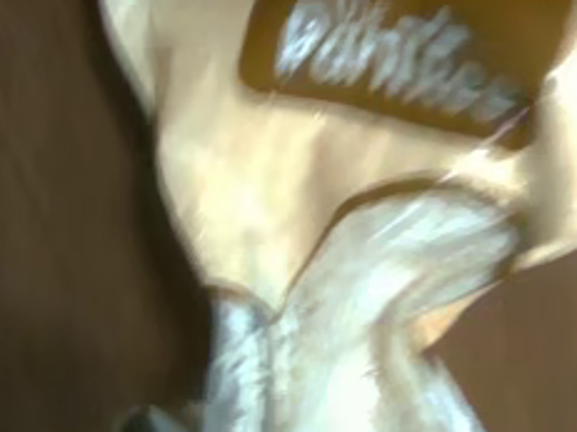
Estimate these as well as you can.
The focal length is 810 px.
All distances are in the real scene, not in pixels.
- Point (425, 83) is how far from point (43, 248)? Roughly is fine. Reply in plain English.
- Best guess: 124 millimeters.
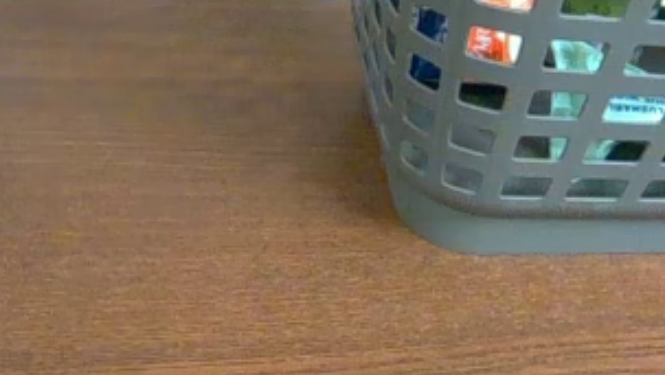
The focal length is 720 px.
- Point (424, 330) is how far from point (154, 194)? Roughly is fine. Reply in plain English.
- Best guess: 162 millimeters.
